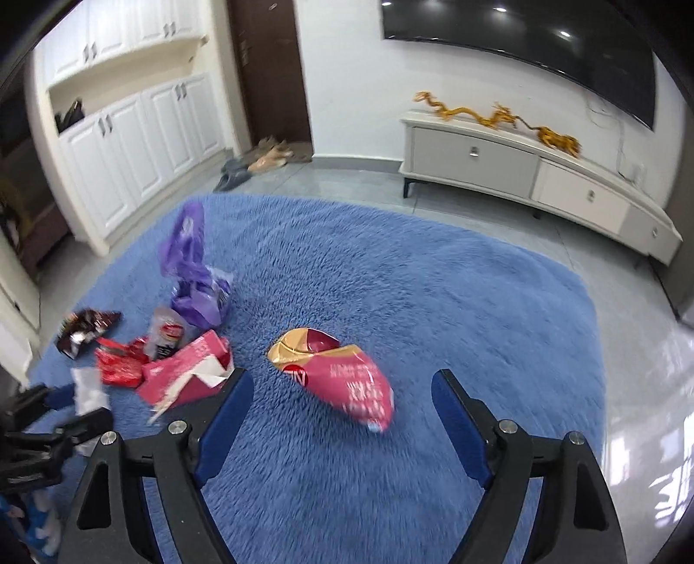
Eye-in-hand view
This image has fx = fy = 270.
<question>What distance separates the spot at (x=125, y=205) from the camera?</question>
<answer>4.4 feet.</answer>
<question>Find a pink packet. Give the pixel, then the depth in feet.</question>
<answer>(x=343, y=378), 0.4 feet</answer>
